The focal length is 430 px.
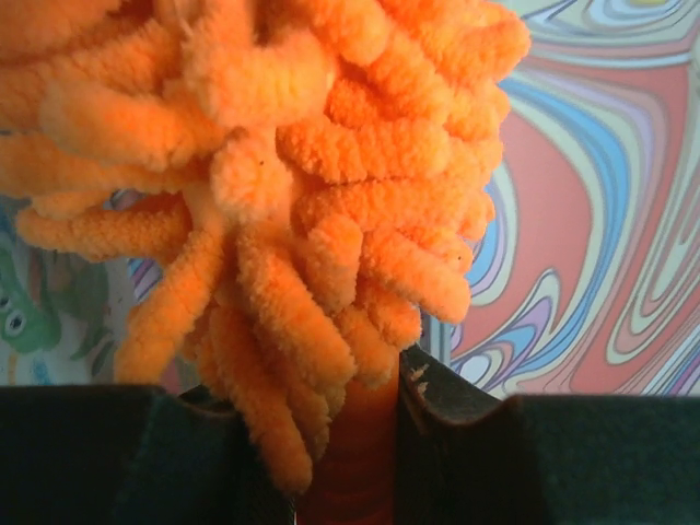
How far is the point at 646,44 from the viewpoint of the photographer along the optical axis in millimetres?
546

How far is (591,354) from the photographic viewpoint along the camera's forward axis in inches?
26.76

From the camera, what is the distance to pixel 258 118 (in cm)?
6.0

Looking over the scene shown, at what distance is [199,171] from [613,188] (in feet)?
2.214

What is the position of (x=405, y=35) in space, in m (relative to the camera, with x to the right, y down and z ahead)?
(0.009, -0.036, 0.067)

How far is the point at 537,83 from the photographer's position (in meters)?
0.552

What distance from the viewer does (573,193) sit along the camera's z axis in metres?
0.605

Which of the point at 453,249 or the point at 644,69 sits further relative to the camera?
the point at 644,69

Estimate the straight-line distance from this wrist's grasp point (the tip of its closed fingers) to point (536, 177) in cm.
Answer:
53.6

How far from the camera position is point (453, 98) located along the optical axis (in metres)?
0.074

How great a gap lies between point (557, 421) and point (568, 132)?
25.23 inches

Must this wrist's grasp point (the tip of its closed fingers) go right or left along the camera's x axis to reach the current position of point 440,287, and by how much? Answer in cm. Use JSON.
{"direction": "right", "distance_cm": 1.8}

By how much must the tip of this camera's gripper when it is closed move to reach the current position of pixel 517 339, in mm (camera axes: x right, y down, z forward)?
(265, 95, 523)

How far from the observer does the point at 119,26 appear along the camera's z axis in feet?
0.208

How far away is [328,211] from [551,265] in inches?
25.39

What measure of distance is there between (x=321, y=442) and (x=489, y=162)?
0.202 ft

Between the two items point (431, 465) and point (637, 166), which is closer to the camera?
point (431, 465)

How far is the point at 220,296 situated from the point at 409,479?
0.042 metres

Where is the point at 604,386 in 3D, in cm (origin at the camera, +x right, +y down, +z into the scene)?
(41.3, 19.3, 69.5)

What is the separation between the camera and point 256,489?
6.5 centimetres

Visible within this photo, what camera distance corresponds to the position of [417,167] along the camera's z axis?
0.224 ft

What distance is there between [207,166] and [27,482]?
0.048 meters

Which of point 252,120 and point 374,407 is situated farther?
point 374,407

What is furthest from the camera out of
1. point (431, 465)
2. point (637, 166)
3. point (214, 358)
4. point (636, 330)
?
point (636, 330)

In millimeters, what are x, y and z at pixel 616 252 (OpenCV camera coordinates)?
(394, -22, 633)

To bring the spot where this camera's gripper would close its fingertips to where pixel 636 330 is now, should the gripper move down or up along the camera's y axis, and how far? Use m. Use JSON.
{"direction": "down", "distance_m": 0.082}

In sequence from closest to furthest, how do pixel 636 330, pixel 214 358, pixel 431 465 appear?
pixel 431 465 → pixel 214 358 → pixel 636 330
